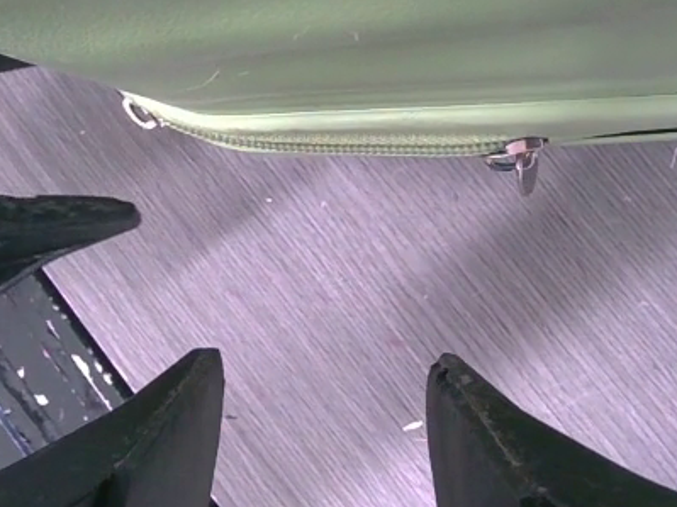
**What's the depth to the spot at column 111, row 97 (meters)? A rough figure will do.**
Somewhere near 0.33 m.

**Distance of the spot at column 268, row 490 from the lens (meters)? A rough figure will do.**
It's about 0.32 m away.

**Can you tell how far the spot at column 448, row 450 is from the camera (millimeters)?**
Its depth is about 118 mm.

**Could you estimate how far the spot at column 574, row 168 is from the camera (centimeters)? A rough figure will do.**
About 28 cm from the camera.

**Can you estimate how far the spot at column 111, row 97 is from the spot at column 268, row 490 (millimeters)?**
188 mm or so.

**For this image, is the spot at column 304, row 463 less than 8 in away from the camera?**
No

